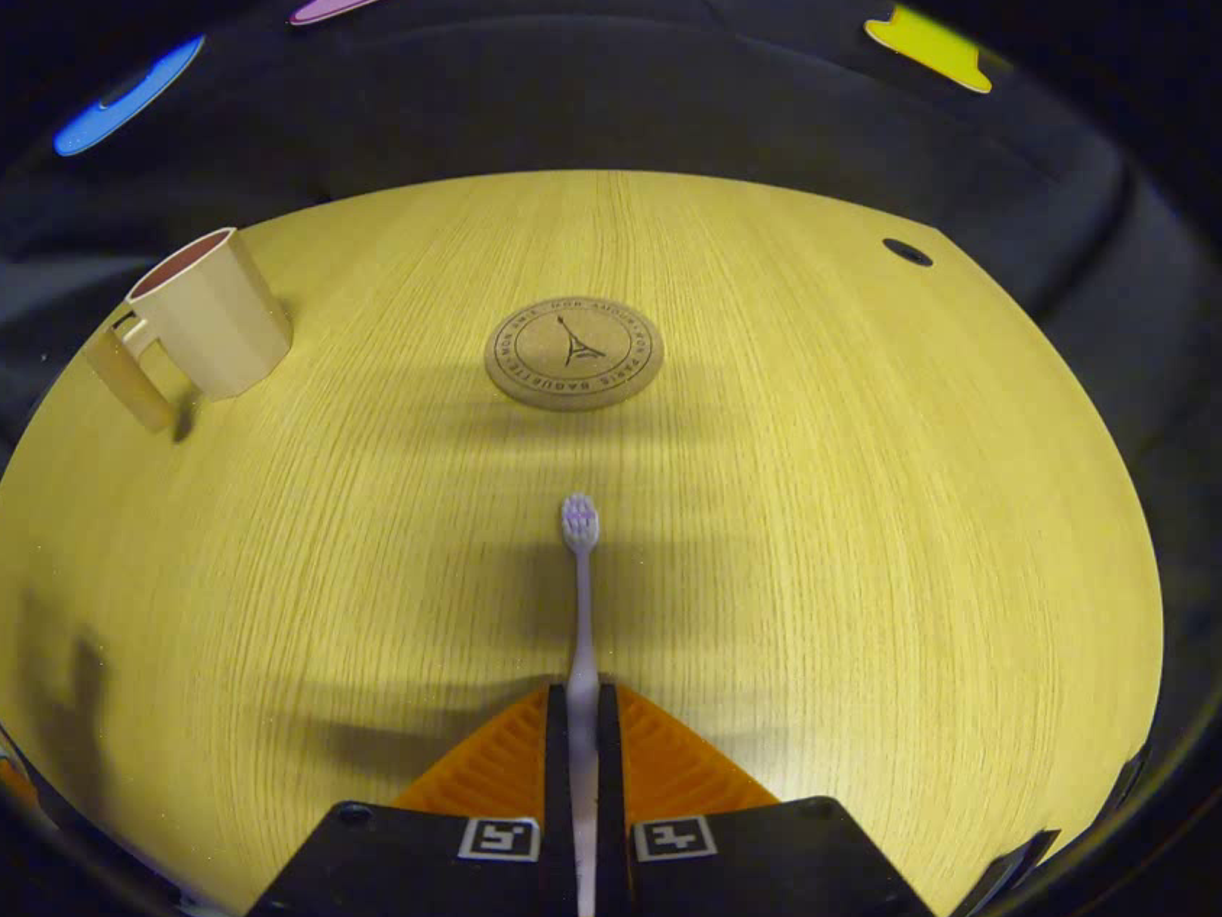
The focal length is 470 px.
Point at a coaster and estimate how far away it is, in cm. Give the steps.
Position in the image: (578, 348)
Endpoints: (485, 353), (662, 353)
Span in pixels = 662 - 485 = 177 px
Real span ≈ 9.1 cm
Depth = focal length * real span / span in pixels = 470 * 9.1 / 177 = 24.2 cm
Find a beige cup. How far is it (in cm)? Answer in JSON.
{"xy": [204, 304], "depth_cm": 16.9}
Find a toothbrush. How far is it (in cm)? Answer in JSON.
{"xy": [578, 510], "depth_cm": 17.8}
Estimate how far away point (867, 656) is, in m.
0.143
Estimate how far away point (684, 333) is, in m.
0.233
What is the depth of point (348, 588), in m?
0.168
